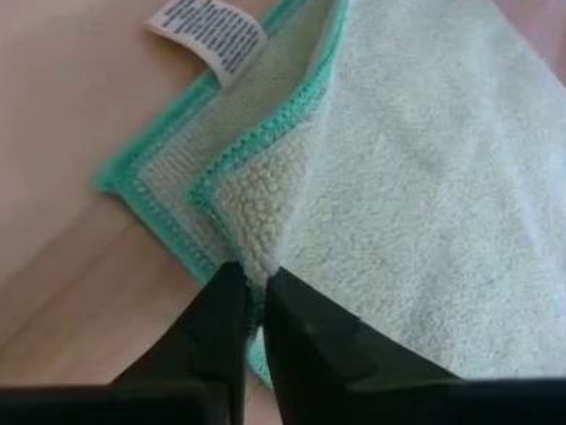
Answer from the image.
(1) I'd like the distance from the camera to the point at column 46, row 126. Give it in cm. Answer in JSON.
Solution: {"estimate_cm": 9.8}
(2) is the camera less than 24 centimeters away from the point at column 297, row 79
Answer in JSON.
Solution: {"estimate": true}
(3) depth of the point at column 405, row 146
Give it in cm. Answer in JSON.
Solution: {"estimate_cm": 16.8}
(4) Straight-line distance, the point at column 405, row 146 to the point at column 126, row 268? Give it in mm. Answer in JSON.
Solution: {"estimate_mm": 107}
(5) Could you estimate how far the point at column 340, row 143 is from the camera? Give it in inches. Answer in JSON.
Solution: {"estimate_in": 5.9}
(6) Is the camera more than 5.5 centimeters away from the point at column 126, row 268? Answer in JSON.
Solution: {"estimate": true}
